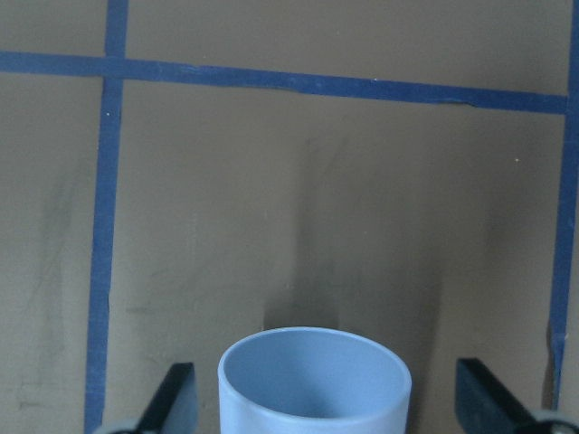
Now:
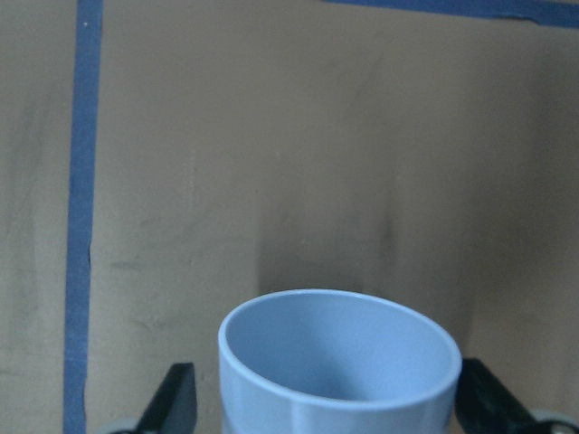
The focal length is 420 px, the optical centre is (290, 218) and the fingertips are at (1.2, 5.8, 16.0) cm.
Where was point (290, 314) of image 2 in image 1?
[279, 348]
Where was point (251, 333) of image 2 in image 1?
[246, 365]
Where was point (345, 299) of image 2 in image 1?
[322, 335]
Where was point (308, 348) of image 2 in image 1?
[293, 377]
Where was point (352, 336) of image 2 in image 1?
[329, 366]
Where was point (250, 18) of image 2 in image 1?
[241, 106]
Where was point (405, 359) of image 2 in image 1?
[372, 383]
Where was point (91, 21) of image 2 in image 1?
[112, 111]
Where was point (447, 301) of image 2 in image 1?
[409, 334]
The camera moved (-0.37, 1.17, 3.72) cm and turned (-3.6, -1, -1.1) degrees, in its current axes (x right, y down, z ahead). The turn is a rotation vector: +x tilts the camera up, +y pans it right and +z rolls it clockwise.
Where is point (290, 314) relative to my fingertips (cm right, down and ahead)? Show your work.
In image 1: (279, 348)
Lens distortion: small
Corrected for the turn = (279, 348) rotated by (3.6, 1, 1.1) degrees = (284, 319)
Disparity in x = 284 − 290 = -6 px, too small to triangulate
Depth ≈ 16.9 cm
Right of the camera = (x − centre x) × depth ÷ focal length = (290 − 290) × 16.9 ÷ 420 = 0.0 cm
Down from the camera = (y − centre y) × depth ÷ focal length = (314 − 218) × 16.9 ÷ 420 = 3.9 cm
From the fingertips = (right, down, depth) − fingertips = (0.0, 3.9, 16.9) − (1.2, 5.8, 16.0) = (-1.2, -1.9, 0.9) cm
Is that point where the fingertips would close? no
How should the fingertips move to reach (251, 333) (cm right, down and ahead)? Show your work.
In image 1: (246, 365)
Lens distortion: small
Corrected for the turn = (246, 365) rotated by (3.6, 1, 1.1) degrees = (252, 335)
Disparity in y = 335 − 333 = 2 px, too small to triangulate
Depth ≈ 16.2 cm
Right of the camera = (x − centre x) × depth ÷ focal length = (251 − 290) × 16.2 ÷ 420 = -1.5 cm
Down from the camera = (y − centre y) × depth ÷ focal length = (333 − 218) × 16.2 ÷ 420 = 4.4 cm
From the fingertips = (right, down, depth) − fingertips = (-1.5, 4.4, 16.2) − (1.2, 5.8, 16.0) = (-2.7, -1.4, 0.2) cm
Is that point where the fingertips would close? maybe
